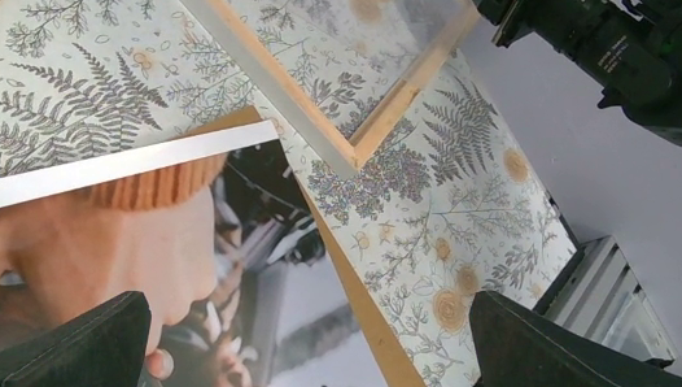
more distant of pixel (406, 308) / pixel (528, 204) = Pixel (528, 204).
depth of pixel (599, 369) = 89 millimeters.
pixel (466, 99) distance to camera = 617 millimeters.
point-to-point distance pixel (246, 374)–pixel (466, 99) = 394 millimeters.
